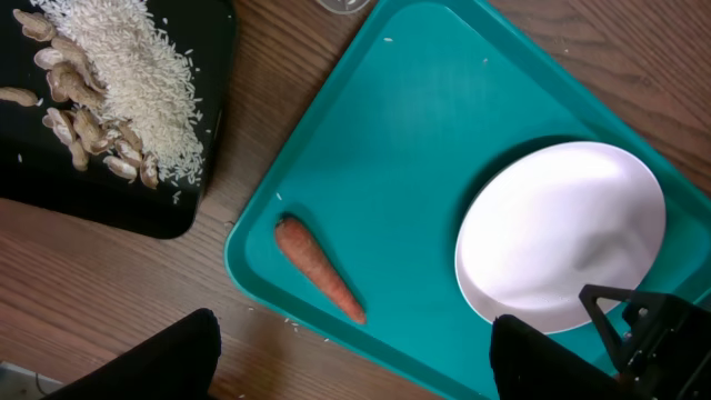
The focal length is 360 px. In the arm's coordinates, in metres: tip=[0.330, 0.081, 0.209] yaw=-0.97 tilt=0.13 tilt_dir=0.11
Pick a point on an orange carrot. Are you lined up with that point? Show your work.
Orange carrot: pixel (297, 243)
Going straight down, the gripper lands at: (339, 155)
Gap right in the image ~ -0.035 m
Gap up in the image ~ -0.067 m
Image right, in the arm's axes = (cos(yaw), sin(yaw)) = (cos(-0.97), sin(-0.97)) = (0.565, -0.825)
Image up, in the arm's axes = (-sin(yaw), cos(yaw)) = (0.825, 0.565)
Move = gap right * image right + gap up * image up = -0.035 * (0.565, -0.825) + (-0.067) * (0.825, 0.565) = (-0.075, -0.009) m
Goal = tip + move = (0.330, 0.081) + (-0.075, -0.009) = (0.255, 0.072) m
Length of the move = sqrt((-0.075)**2 + (-0.009)**2) = 0.076 m
Lined up (within 0.02 m)? 0.076 >= 0.02, so no
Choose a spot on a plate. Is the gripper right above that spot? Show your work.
Plate: pixel (561, 231)
Going straight down, the gripper lands at: (339, 155)
Gap right in the image ~ 0.204 m
Gap up in the image ~ -0.071 m
Image right, in the arm's axes = (cos(yaw), sin(yaw)) = (cos(-0.97), sin(-0.97)) = (0.565, -0.825)
Image up, in the arm's axes = (-sin(yaw), cos(yaw)) = (0.825, 0.565)
Move = gap right * image right + gap up * image up = 0.204 * (0.565, -0.825) + (-0.071) * (0.825, 0.565) = (0.057, -0.208) m
Goal = tip + move = (0.330, 0.081) + (0.057, -0.208) = (0.387, -0.127) m
Length of the move = sqrt(0.057**2 + (-0.208)**2) = 0.216 m
Lined up (within 0.02 m)? 0.216 >= 0.02, so no
